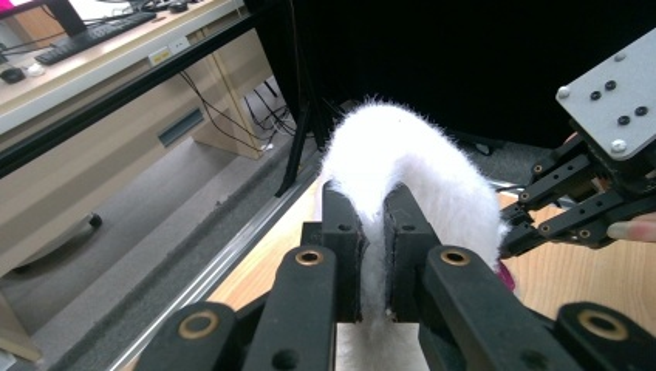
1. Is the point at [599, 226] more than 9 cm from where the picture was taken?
Yes.
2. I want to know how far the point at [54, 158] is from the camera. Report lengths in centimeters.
105.6
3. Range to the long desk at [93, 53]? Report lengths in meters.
1.109
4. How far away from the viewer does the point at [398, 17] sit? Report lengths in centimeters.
119.5
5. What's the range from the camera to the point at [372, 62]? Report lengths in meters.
1.405
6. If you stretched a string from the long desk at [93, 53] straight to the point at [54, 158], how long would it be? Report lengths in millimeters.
369
